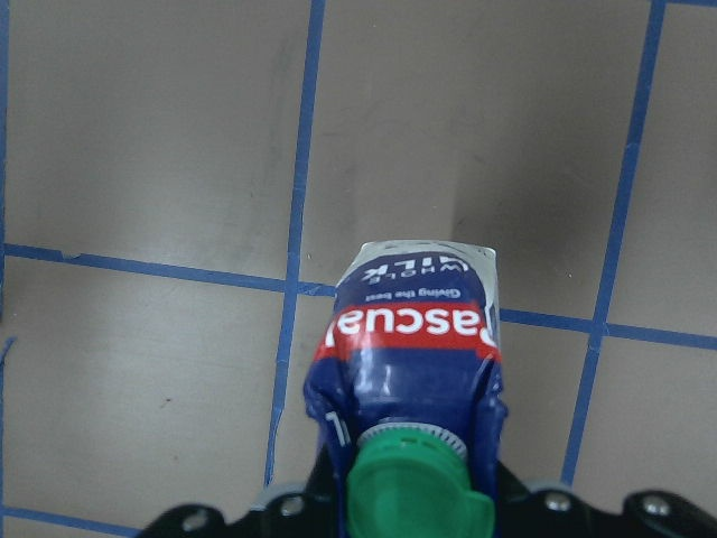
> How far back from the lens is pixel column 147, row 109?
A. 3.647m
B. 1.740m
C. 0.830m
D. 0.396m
D
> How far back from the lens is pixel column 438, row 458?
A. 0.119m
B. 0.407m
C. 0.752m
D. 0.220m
A
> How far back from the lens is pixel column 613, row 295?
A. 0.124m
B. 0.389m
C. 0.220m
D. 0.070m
B
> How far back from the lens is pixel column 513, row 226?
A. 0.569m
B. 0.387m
B
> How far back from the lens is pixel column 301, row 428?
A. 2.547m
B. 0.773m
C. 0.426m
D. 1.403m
C
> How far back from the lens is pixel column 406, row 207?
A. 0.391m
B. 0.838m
A
